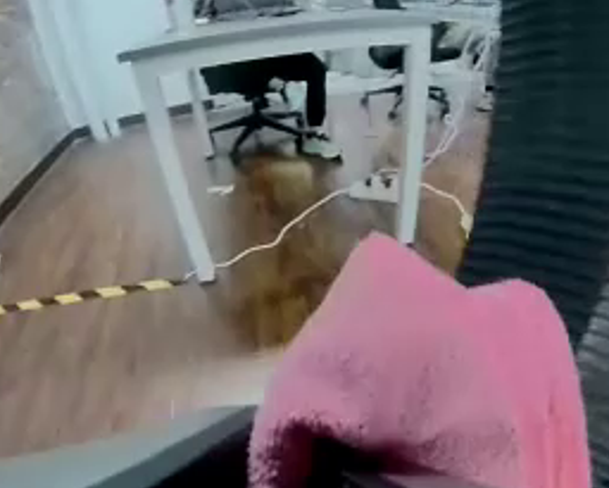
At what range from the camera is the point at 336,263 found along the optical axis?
1.225 meters

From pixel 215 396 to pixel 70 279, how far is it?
82.3cm

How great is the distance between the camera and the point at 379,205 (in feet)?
4.898

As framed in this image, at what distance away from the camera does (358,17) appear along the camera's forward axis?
76.8 centimetres

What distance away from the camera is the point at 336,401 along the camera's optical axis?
0.293 ft

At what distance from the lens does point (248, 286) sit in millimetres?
1159

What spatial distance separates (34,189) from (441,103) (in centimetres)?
276.7

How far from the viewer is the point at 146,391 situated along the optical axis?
867mm

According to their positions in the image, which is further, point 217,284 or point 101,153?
point 101,153

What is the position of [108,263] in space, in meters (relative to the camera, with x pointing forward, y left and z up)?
(1.302, 0.774, -0.077)

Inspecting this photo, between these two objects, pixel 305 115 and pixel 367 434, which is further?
pixel 305 115

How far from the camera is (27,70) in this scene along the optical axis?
1.987m

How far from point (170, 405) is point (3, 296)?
0.953m

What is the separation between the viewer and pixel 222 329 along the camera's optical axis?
3.365ft

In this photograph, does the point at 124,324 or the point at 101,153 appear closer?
the point at 124,324

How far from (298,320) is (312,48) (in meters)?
0.733

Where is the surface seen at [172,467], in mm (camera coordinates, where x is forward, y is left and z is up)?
(65, 27, -47)

